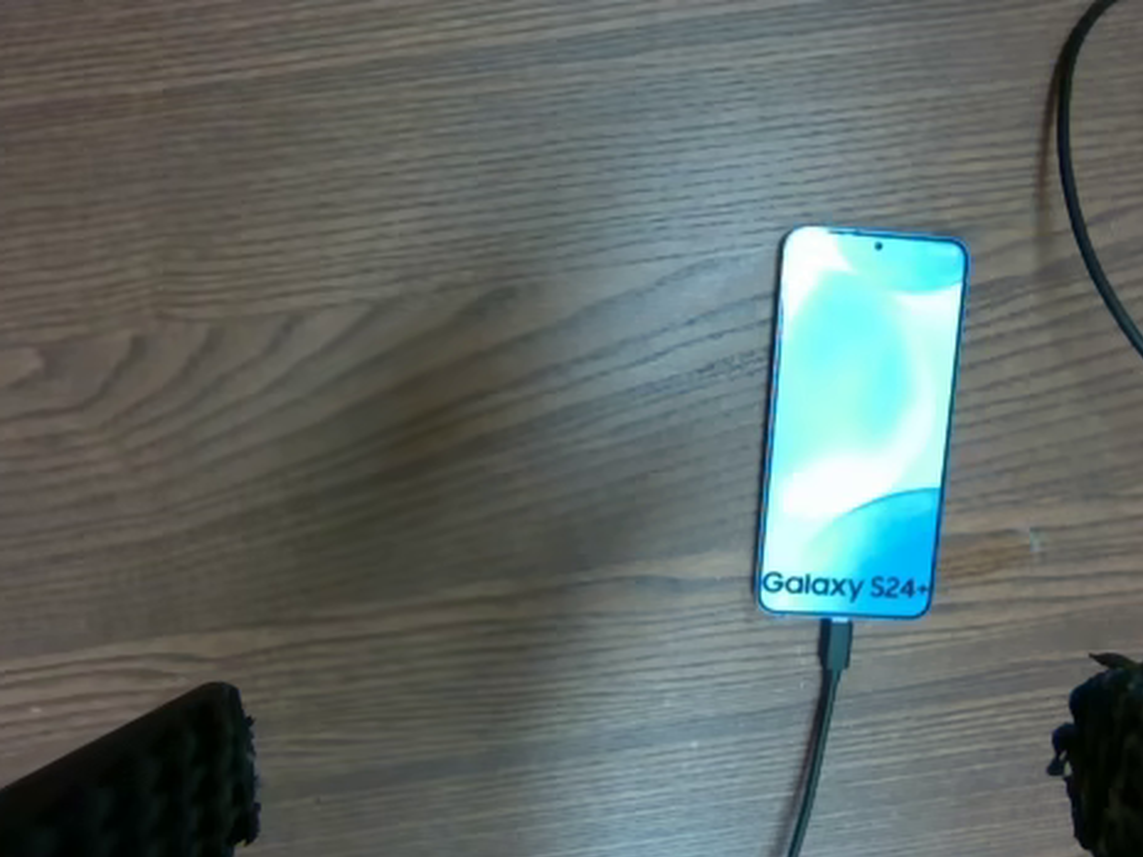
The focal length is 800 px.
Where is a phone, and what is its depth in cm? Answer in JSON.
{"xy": [868, 336], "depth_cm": 32.1}
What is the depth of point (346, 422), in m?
0.32
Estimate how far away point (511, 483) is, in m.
0.33
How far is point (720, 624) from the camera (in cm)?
34.1
